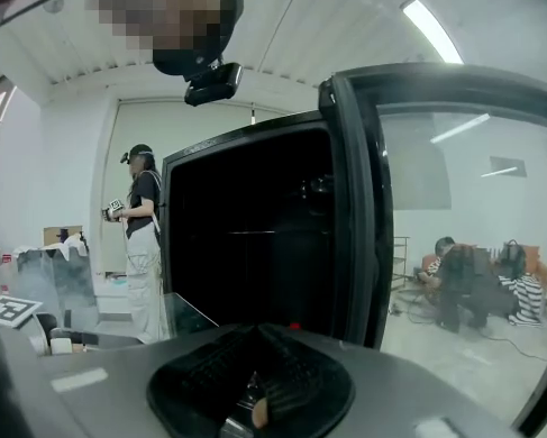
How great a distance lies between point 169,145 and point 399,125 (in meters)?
2.021

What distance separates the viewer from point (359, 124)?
5.54 inches

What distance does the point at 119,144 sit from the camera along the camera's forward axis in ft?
4.497

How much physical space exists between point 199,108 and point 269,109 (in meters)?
0.857

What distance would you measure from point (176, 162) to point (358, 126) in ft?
1.019

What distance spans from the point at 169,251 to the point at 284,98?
7.565ft

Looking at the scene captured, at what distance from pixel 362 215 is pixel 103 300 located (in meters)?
1.957

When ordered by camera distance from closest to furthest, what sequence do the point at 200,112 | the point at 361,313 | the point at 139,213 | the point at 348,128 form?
the point at 361,313, the point at 348,128, the point at 139,213, the point at 200,112

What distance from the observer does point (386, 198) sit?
14.3cm

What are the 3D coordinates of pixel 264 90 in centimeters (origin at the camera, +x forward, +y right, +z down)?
(179.9, -7.9, -153.1)

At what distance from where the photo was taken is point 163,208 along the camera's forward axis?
0.304 meters

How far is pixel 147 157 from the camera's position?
3.508 ft

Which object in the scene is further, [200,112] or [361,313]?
[200,112]

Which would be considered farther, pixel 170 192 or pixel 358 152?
pixel 170 192

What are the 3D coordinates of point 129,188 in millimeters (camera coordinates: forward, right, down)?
(1405, -1461, -364)

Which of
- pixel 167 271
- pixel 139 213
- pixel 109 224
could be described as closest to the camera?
pixel 167 271

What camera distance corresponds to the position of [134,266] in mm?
910

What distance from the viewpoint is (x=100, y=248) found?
1.181 m

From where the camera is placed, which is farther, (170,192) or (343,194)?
(170,192)

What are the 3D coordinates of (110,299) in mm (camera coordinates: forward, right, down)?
(1025, -1468, 686)

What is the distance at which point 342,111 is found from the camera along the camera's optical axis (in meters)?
0.151

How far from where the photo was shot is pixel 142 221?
96.4cm

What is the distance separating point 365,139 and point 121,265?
78.54 inches
